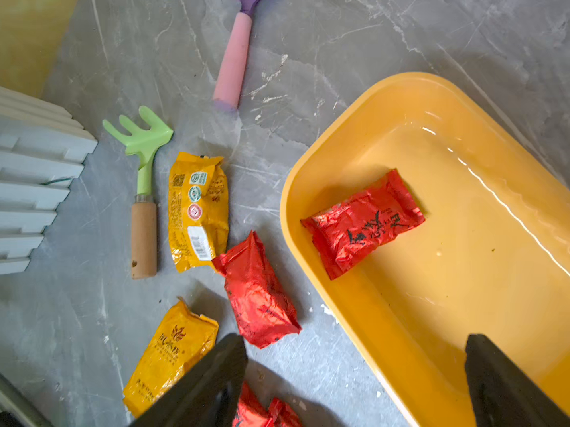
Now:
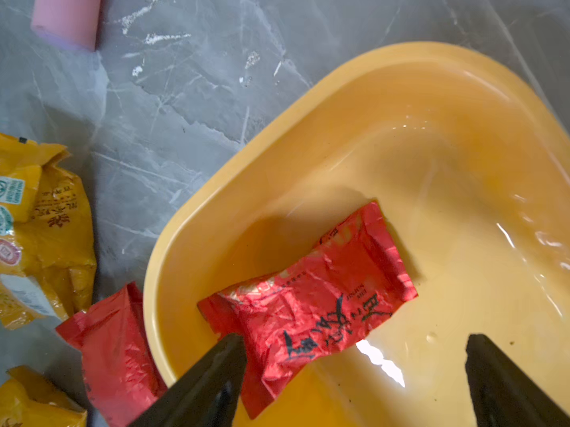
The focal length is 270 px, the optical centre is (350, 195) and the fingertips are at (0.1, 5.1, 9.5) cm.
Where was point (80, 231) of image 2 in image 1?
[224, 207]
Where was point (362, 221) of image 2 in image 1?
[388, 179]
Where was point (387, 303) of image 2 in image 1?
[406, 220]
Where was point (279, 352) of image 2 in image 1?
[345, 241]
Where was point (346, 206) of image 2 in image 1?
[378, 174]
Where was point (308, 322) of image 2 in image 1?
[360, 224]
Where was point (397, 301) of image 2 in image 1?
[412, 220]
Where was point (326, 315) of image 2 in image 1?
[370, 221]
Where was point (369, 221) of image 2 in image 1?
[392, 179]
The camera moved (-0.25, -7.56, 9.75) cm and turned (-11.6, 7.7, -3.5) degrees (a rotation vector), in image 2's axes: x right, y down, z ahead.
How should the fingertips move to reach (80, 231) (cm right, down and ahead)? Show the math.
In image 1: (224, 207)
Lens distortion: small
Corrected for the turn = (224, 207) rotated by (11.6, -7.7, 3.5) degrees = (175, 141)
Parallax in x = 175 - 80 = 95 px
Pixels from centre = 175 - 350 = -175 px
Depth = (focal length * move right - pixels from centre * move ahead) / parallax = (270 * (-0.25) - (-175) * 9.75) / 95 = (-67.5 - (-1706.25)) / 95 = 1638.75 / 95 = 17.2 cm
Right of the camera = (x - centre x) * depth / focal length = (80 - 350) * 17.2 / 270 = -17.2 cm
Down from the camera = (y - centre y) * depth / focal length = (231 - 195) * 17.2 / 270 = 2.3 cm
From the fingertips = (right, down, depth) - fingertips = (-17.2, 2.3, 17.2) - (0.1, 5.1, 9.5) = (-17.3, -2.8, 7.7) cm
Between the fingers? no
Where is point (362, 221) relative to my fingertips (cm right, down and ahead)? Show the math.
In image 1: (388, 179)
Lens distortion: small
Corrected for the turn = (388, 179) rotated by (11.6, -7.7, 3.5) degrees = (355, 124)
Parallax in y = 124 - 221 = -97 px
Pixels from centre = 124 - 195 = -71 px
Depth = (focal length * move down - pixels from centre * move ahead) / parallax = (270 * (-7.56) - (-71) * 9.75) / (-97) = (-2041.2 - (-692.25)) / (-97) = -1348.95 / (-97) = 13.9 cm
Right of the camera = (x - centre x) * depth / focal length = (362 - 350) * 13.9 / 270 = 0.6 cm
Down from the camera = (y - centre y) * depth / focal length = (221 - 195) * 13.9 / 270 = 1.3 cm
From the fingertips = (right, down, depth) - fingertips = (0.6, 1.3, 13.9) - (0.1, 5.1, 9.5) = (0.5, -3.8, 4.4) cm
Between the fingers? no
